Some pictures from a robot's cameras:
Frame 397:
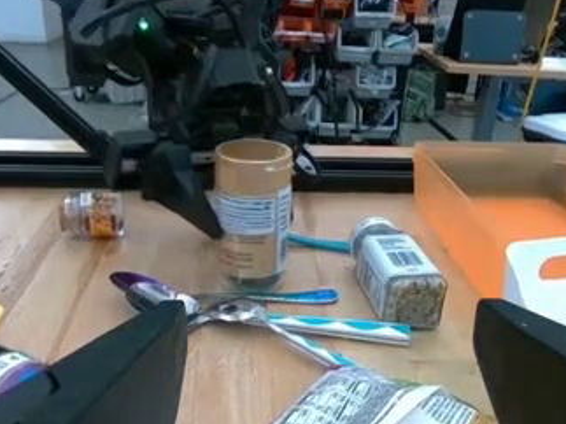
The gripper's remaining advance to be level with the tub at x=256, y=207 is 29.7 cm.
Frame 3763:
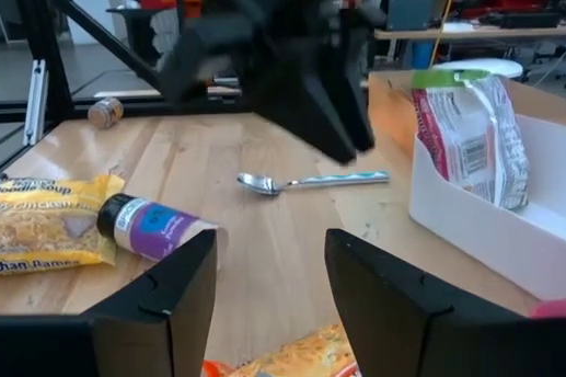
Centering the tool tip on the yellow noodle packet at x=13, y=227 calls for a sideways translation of 19.4 cm to the left.
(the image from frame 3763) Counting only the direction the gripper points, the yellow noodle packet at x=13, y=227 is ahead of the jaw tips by 15.9 cm.
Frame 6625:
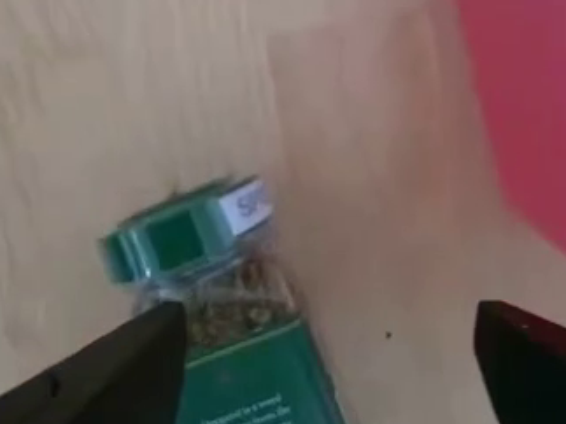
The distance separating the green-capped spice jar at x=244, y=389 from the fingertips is 3.5 cm.
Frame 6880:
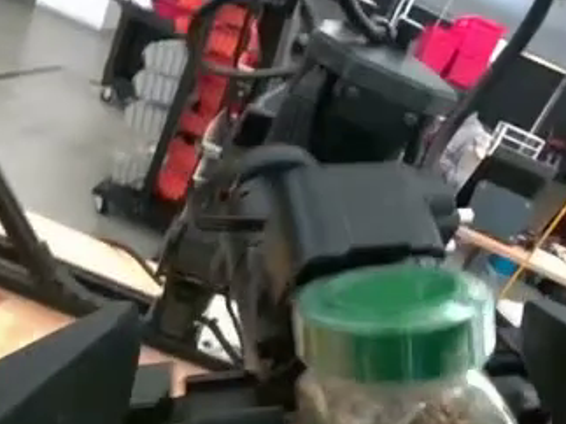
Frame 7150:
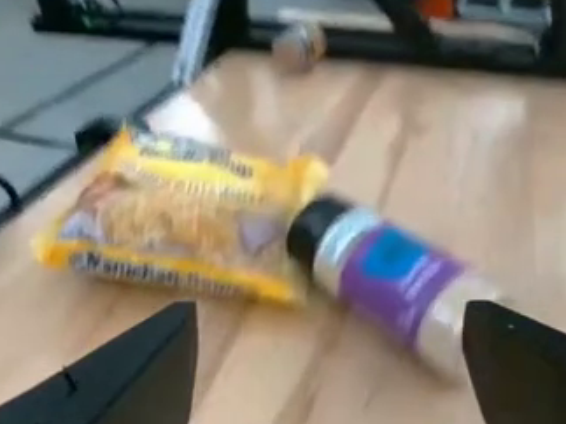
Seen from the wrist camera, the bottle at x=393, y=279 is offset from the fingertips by 4.3 cm to the right.
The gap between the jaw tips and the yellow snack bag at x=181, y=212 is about 20.4 cm.
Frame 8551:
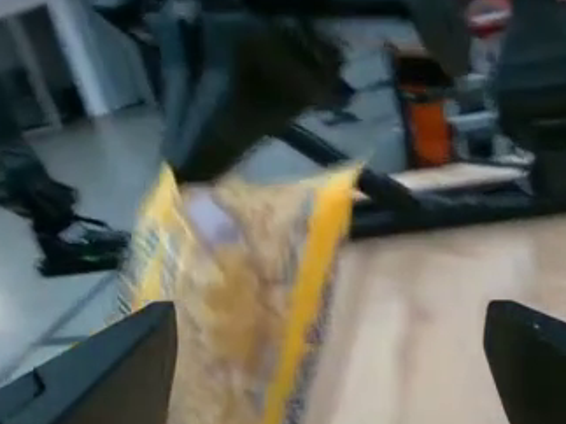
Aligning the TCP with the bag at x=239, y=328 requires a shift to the left.
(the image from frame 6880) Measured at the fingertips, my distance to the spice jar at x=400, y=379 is 2.0 cm.
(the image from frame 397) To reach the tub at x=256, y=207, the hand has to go left.
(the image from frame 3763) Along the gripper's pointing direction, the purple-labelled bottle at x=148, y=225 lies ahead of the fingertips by 15.4 cm.
